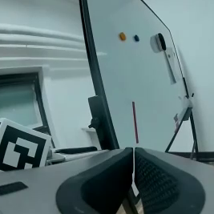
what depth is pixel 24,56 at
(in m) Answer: Its depth is about 1.51 meters.
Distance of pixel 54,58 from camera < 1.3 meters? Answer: No.
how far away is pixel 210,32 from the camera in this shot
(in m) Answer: Maybe 0.88 meters.
